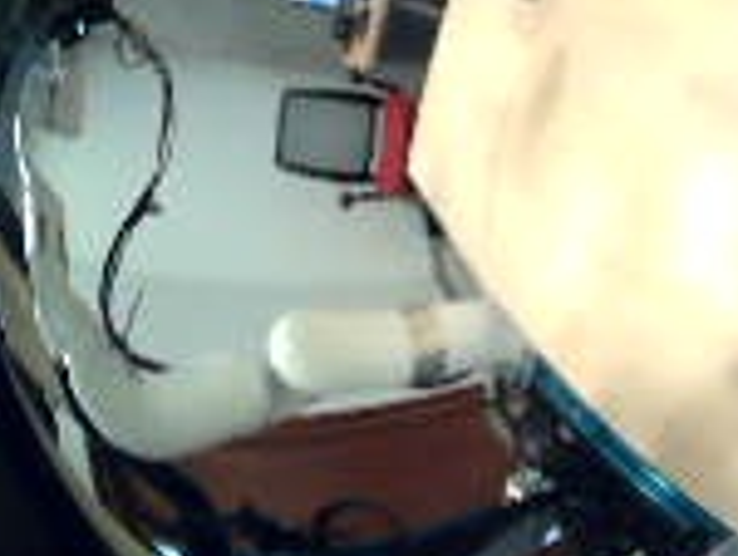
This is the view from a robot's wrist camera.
Depth to the point at column 696, row 243, please.
17 centimetres.
What's the length of the vector from the point at column 356, row 268 to the point at column 381, row 105?
95 centimetres.
Tell me the distance from the viewpoint to the point at column 607, row 36.
21 centimetres.
How far does the camera sit from the point at column 356, row 268?
244 centimetres.
For the log: distance between the point at column 656, row 238 and the point at column 607, row 36?
18 centimetres.
Less than 500 centimetres between the lens and the point at column 381, row 233? (Y/N)
Y.
What's the depth of the point at column 656, row 238 in this frame?
20 centimetres.
What's the z-distance of the point at column 292, row 36 from the camera?
256 centimetres.
